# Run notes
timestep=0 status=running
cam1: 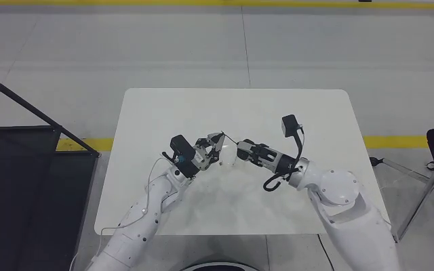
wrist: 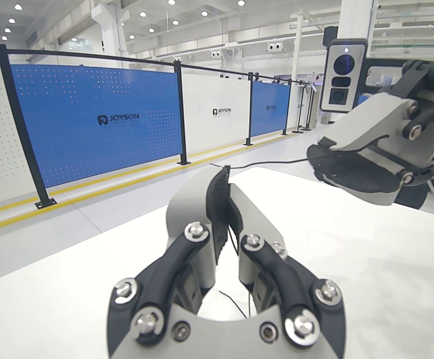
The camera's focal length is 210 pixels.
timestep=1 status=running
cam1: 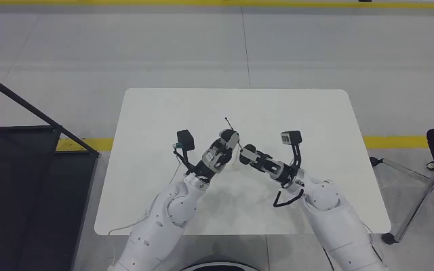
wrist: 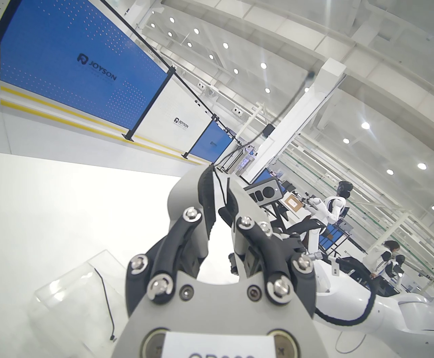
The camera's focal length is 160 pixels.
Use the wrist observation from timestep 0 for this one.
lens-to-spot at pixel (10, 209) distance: 5 ft
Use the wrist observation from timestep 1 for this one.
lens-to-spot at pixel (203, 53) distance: 18 ft
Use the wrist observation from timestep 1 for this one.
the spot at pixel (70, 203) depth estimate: 1 ft
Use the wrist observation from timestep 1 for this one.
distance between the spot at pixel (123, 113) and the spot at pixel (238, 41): 16 ft
